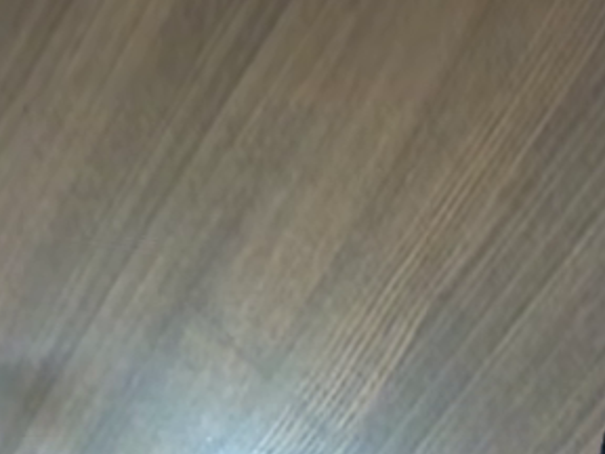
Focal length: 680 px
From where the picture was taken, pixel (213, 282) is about 345 millimeters away.
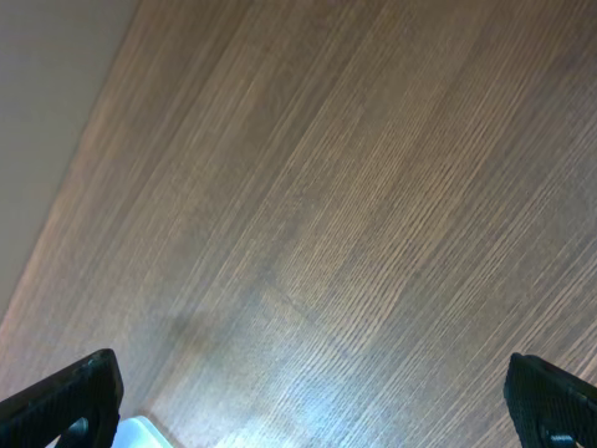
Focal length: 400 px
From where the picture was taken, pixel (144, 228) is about 419 millimeters away.
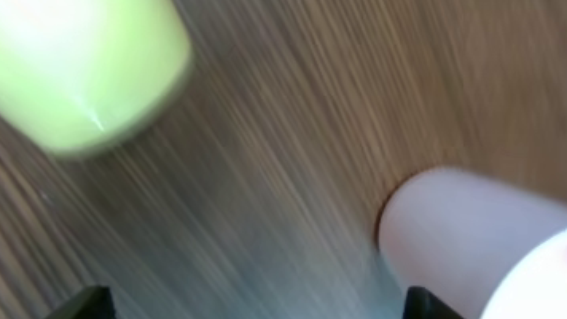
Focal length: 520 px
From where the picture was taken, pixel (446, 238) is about 190 millimeters away.
